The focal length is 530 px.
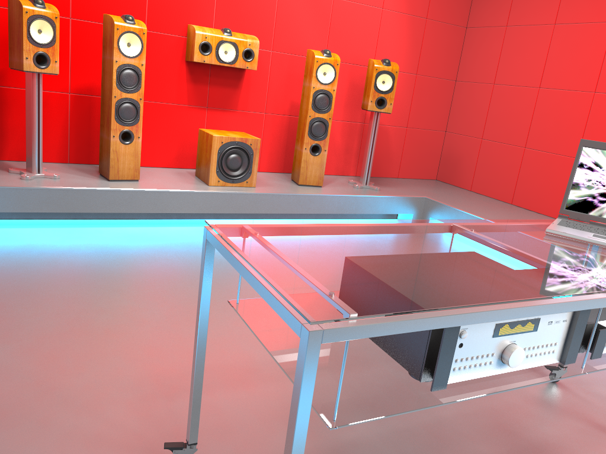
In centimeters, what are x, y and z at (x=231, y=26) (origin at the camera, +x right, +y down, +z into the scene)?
(-55, -155, 406)

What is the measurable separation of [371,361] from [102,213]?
110 inches

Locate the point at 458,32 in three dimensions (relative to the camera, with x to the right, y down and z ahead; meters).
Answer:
(1.50, -1.87, 5.05)

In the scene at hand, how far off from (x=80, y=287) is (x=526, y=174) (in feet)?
12.0

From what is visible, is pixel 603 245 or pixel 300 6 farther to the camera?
pixel 300 6

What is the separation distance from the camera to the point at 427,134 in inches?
206

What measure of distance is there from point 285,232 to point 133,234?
226 centimetres

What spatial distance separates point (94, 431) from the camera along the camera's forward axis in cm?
151

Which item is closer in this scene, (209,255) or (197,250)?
(209,255)

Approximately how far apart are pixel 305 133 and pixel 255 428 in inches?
110

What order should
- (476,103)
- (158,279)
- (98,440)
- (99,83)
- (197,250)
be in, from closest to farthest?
(98,440) → (158,279) → (197,250) → (99,83) → (476,103)

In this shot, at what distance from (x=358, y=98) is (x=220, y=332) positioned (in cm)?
315

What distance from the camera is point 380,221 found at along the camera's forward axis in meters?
1.48

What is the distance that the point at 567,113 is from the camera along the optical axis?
4.14m

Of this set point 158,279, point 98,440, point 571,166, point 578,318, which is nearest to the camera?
point 578,318

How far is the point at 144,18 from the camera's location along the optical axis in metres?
3.77

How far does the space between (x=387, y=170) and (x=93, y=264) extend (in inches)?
125

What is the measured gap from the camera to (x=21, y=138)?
365cm

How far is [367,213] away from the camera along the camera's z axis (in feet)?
13.8

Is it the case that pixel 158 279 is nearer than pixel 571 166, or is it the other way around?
pixel 158 279

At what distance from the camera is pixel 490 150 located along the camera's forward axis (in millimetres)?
4826

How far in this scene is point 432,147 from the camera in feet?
17.4

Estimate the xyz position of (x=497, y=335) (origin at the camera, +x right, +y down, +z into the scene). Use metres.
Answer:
(0.40, 0.22, 1.07)
